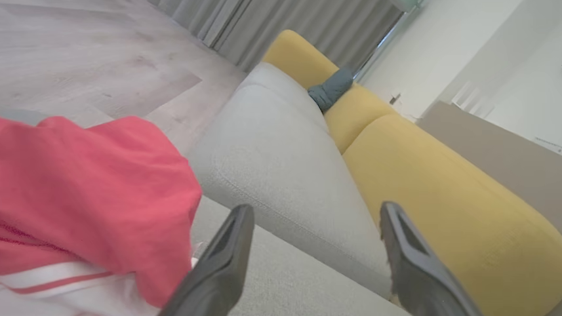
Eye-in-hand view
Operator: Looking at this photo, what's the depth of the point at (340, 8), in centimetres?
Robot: 348.6 cm from the camera.
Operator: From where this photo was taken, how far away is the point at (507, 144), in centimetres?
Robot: About 118.6 cm.
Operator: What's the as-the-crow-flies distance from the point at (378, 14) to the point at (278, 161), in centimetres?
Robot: That's roughly 329.2 cm.
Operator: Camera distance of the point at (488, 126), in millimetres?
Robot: I'd estimate 1346 mm.
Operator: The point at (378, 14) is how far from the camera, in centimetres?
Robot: Around 349.5 cm.
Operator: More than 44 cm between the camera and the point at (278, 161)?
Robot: yes
